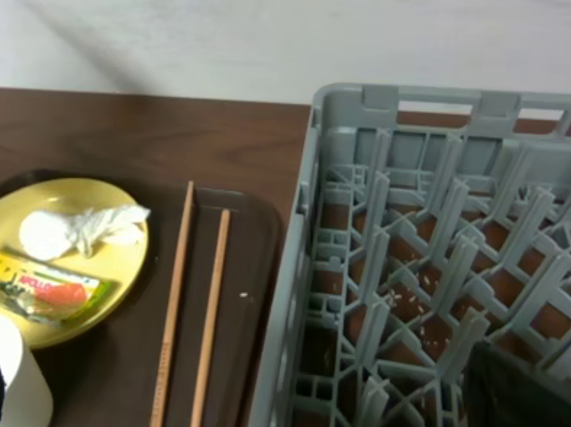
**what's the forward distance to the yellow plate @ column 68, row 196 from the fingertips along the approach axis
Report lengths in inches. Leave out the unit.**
14

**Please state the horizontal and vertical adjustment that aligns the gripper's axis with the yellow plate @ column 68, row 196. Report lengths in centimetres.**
left: 16 and down: 10

